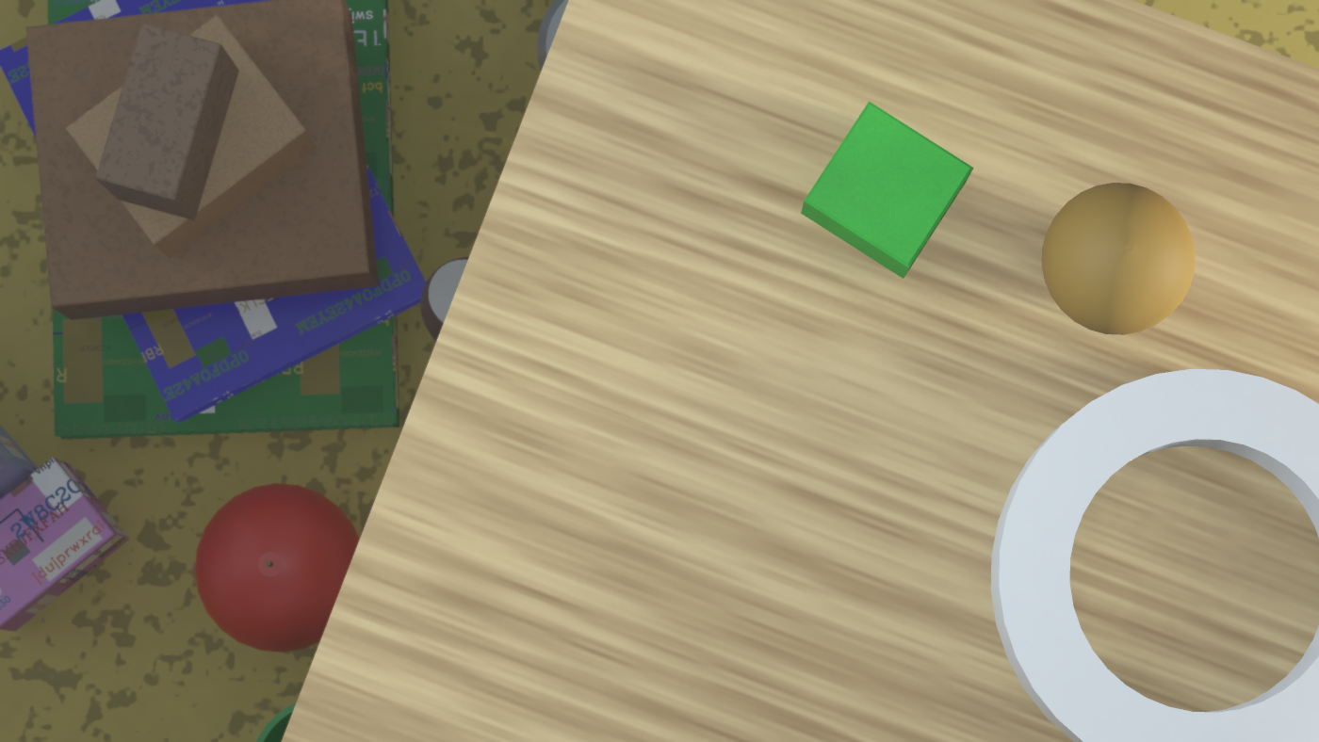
> From this vantage point, how far off is the ball near 1118,258, in cm? Tell me briefly.
Looks like 89.8 cm.
> Depth estimate for the block near 886,189, please. I need it in cm. Answer in a sentence.
The depth is 91.9 cm.
> Camera distance of the box near 257,238, in cm? Tell me briefly.
147.2 cm or so.
> distance from camera to pixel 447,73, in cm? Tell me briefly.
Roughly 156.3 cm.
> How far into the scene is pixel 283,514, counting from the camera, in cm? Answer in a sentence.
I'd estimate 147.6 cm.
